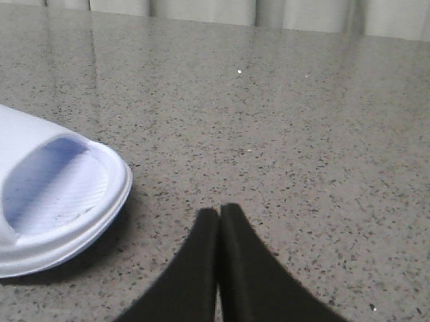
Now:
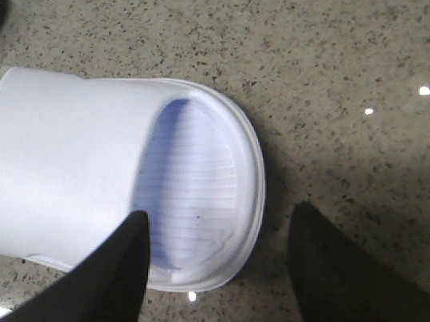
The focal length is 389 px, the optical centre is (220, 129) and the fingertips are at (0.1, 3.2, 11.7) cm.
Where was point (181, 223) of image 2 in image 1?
[43, 218]
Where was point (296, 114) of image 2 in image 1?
[163, 186]
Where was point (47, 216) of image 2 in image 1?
out of view
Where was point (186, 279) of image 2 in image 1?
[28, 242]
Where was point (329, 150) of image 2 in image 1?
[181, 209]
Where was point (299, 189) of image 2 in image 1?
[150, 228]
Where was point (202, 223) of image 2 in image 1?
[60, 218]
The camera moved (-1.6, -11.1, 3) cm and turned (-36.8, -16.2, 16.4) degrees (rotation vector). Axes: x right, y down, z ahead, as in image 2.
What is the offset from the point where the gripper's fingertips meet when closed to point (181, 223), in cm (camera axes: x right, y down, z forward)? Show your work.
Match in image 1: (43, 218)
Lens distortion: small
Without the rotation = (43, 218) rotated by (36.8, 16.2, -16.4) degrees = (156, -8)
Parallax in y = -8 - 223 = -231 px
Pixels from centre = -8 - 129 = -137 px
Depth = (focal length * move down - pixels from centre * move ahead) / parallax = (389 * (-11.1) - (-137) * 3) / (-231) = (-4317.9 - (-411)) / (-231) = -3906.9 / (-231) = 16.9 cm
Right of the camera = (x - centre x) * depth / focal length = (181 - 220) * 16.9 / 389 = -1.7 cm
Down from the camera = (y - centre y) * depth / focal length = (223 - 129) * 16.9 / 389 = 4.1 cm
Offset = (right, down, depth) - fingertips = (-1.7, 4.1, 16.9) - (0.1, 3.2, 11.7) = (-1.8, 0.9, 5.2) cm
Between the fingers? no
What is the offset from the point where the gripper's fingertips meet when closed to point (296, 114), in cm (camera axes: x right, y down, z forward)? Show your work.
Match in image 1: (163, 186)
Lens distortion: small
Without the rotation = (163, 186) rotated by (36.8, 16.2, -16.4) degrees = (257, -81)
Parallax in y = -81 - 114 = -195 px
Pixels from centre = -81 - 129 = -210 px
Depth = (focal length * move down - pixels from centre * move ahead) / parallax = (389 * (-11.1) - (-210) * 3) / (-195) = (-4317.9 - (-630)) / (-195) = -3687.9 / (-195) = 18.9 cm
Right of the camera = (x - centre x) * depth / focal length = (296 - 220) * 18.9 / 389 = 3.7 cm
Down from the camera = (y - centre y) * depth / focal length = (114 - 129) * 18.9 / 389 = -0.7 cm
Offset = (right, down, depth) - fingertips = (3.7, -0.7, 18.9) - (0.1, 3.2, 11.7) = (3.6, -3.9, 7.2) cm
Between the fingers? no
